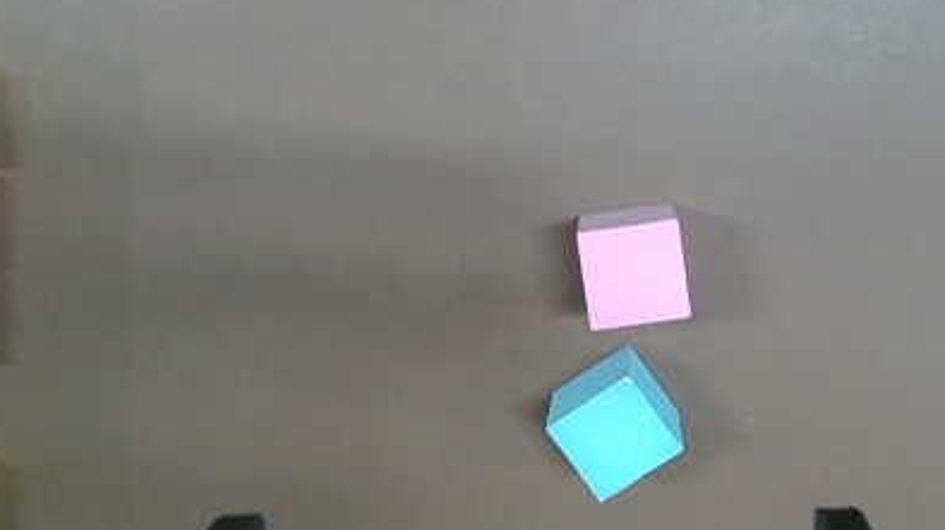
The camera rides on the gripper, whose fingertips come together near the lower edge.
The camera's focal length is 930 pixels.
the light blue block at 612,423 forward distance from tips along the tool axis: 381 mm
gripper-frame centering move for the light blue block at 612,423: 19 mm right, 131 mm down
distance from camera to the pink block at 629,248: 538 mm
